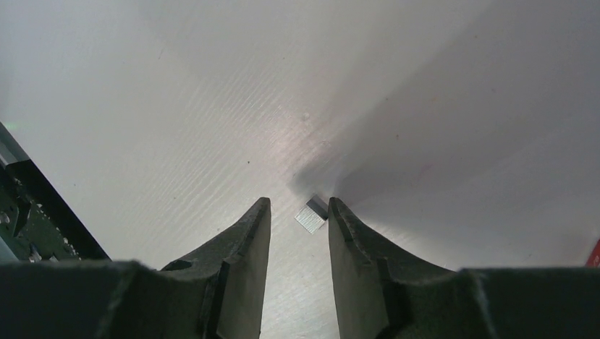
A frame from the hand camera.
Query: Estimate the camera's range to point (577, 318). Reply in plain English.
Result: From where the picture was taken, point (577, 318) is about 31 mm away.
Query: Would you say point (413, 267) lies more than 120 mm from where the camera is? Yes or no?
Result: no
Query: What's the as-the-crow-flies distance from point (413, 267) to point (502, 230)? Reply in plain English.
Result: A straight line from point (413, 267) to point (502, 230) would be 73 mm long.
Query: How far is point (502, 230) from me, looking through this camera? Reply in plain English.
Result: The photo places point (502, 230) at a depth of 120 mm.
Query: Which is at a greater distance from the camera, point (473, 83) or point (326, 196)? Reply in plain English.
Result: Ranking point (473, 83) and point (326, 196) by depth, the farther comes out as point (326, 196).
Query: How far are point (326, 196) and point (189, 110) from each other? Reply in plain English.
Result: From point (326, 196) to point (189, 110) it is 90 mm.
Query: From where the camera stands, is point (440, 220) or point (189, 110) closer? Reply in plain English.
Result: Of point (440, 220) and point (189, 110), nearest the camera position is point (440, 220).
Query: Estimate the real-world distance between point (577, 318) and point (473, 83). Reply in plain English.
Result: Measured in 3D, the distance from point (577, 318) to point (473, 83) is 96 mm.
